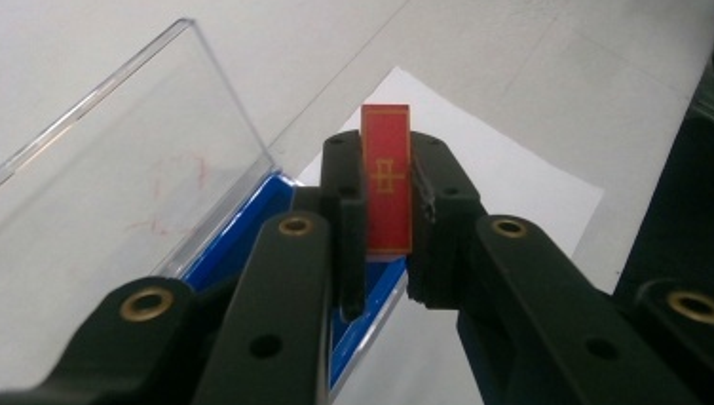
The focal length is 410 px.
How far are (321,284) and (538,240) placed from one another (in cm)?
4.2

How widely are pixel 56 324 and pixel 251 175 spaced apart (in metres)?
0.113

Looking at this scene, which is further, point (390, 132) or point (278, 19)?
point (278, 19)

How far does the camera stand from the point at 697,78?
295 mm

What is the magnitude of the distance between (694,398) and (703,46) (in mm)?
368

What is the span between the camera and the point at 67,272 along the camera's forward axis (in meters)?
0.192

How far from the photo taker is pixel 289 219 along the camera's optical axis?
0.270ft

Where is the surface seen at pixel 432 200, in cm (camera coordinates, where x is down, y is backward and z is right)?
(0.0, -8.6, 1.6)

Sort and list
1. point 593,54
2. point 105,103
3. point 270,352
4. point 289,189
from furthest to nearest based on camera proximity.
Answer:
point 593,54 > point 105,103 > point 289,189 > point 270,352

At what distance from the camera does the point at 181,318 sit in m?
0.060

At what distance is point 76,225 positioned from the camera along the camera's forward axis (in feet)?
0.660

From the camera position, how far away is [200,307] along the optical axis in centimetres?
6.7

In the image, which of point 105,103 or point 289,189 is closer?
point 289,189

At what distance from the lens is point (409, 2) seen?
288mm

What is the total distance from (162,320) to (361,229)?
0.042 m

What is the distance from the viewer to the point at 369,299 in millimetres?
190

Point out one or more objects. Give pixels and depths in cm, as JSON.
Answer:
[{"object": "thin red stamp", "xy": [386, 179], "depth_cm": 10.4}, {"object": "blue box", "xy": [242, 229], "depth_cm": 19.6}]

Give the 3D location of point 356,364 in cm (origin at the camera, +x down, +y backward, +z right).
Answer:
(7.6, -19.2, -0.1)
